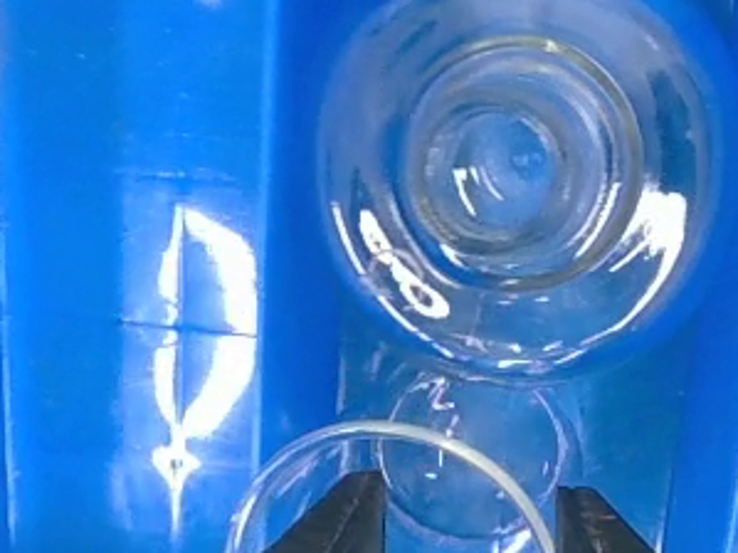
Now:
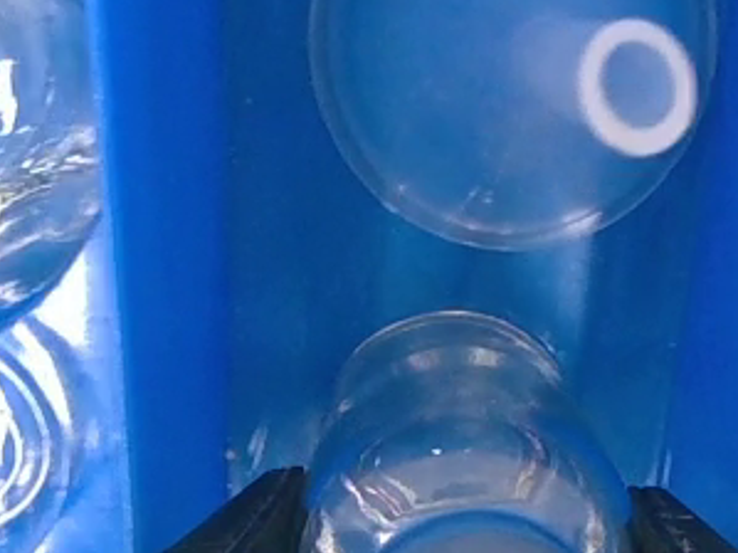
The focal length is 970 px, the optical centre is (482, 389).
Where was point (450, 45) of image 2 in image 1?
out of view
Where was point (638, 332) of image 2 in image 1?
out of view
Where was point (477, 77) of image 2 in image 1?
out of view
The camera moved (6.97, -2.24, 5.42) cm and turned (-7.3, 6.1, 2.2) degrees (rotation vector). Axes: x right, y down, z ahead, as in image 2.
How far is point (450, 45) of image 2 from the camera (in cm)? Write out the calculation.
In image 1: out of view, so can't triangulate
Depth ≈ 15.2 cm
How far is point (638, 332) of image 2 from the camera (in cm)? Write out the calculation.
In image 1: out of view, so can't triangulate
Depth ≈ 17.2 cm
